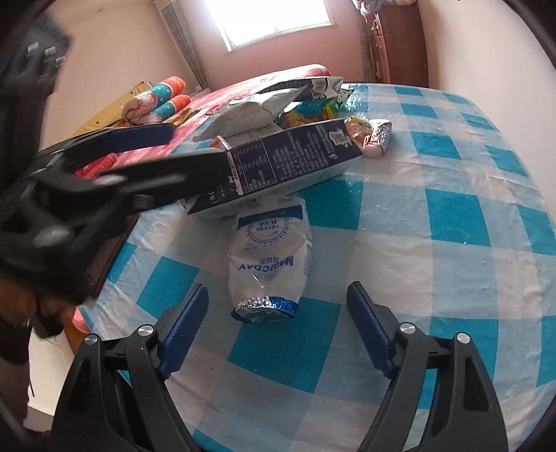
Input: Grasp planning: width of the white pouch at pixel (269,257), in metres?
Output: I'd estimate 0.052 metres.
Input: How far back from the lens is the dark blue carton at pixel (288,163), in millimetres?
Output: That's 139 millimetres.
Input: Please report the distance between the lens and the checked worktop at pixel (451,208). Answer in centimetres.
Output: I'd say 13.5 centimetres.
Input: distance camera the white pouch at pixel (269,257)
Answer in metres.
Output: Looks like 0.131 metres.
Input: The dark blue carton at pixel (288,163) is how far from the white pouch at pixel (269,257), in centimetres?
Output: Straight line: 6.3 centimetres.
